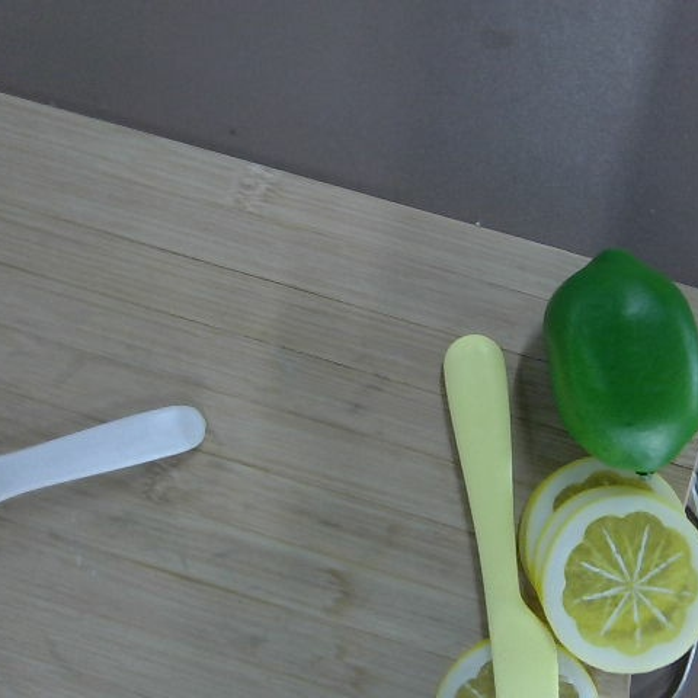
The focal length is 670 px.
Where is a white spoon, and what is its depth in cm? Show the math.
Location: (86, 455)
Endpoints: (83, 430), (96, 475)
Size in pixels = sqrt((96 - 83)^2 + (475 - 430)^2) = 47 px
Real size: about 1.6 cm
Distance = focal length * real size / size in pixels = 670 * 1.6 / 47 = 22.8 cm
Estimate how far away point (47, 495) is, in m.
0.250
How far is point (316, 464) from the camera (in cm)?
25.0
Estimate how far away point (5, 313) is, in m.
0.256
